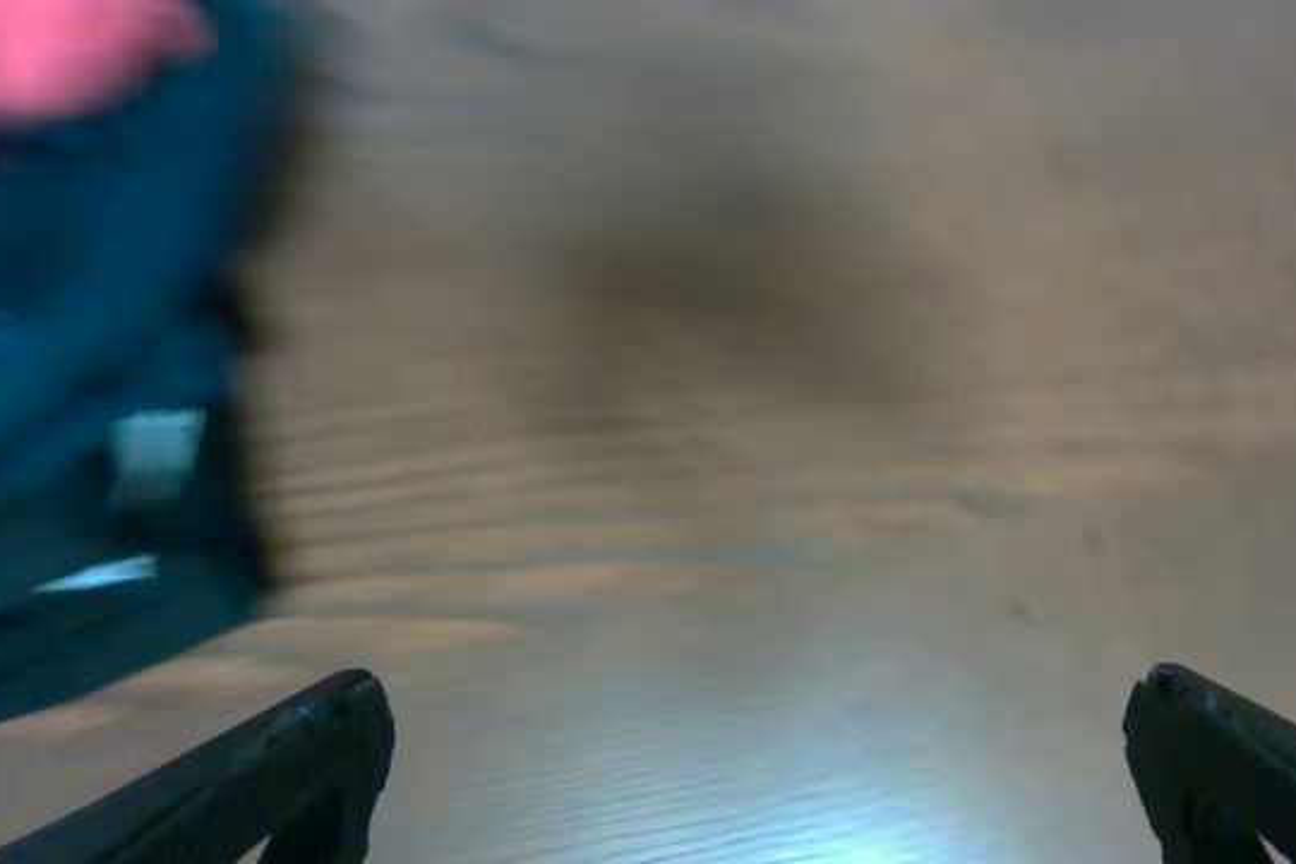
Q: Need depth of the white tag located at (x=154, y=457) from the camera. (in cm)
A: Looks like 25.7 cm.
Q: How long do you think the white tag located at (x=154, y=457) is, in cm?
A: Probably 3.2 cm.
